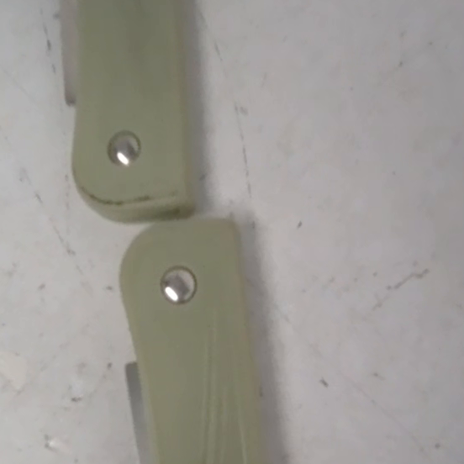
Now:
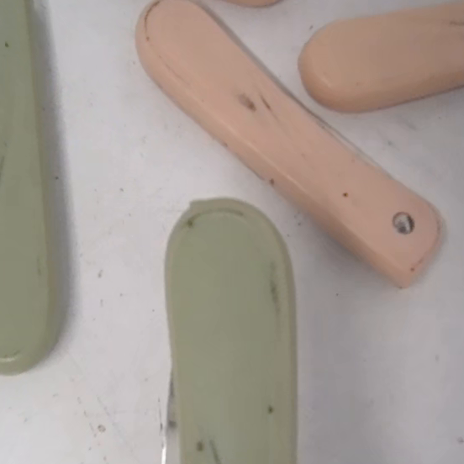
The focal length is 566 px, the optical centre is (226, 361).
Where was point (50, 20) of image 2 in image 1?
out of view
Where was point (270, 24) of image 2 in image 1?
out of view
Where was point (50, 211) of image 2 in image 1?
out of view
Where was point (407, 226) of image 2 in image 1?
out of view
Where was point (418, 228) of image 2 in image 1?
out of view
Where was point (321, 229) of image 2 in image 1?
out of view
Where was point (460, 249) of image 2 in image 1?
out of view
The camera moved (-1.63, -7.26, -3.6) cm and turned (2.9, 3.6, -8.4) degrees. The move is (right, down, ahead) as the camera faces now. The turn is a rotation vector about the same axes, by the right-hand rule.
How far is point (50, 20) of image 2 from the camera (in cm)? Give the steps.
In image 1: out of view, so can't triangulate
Depth by eye: about 16.2 cm
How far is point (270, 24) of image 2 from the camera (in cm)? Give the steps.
In image 1: out of view, so can't triangulate
Depth by eye: about 16.4 cm
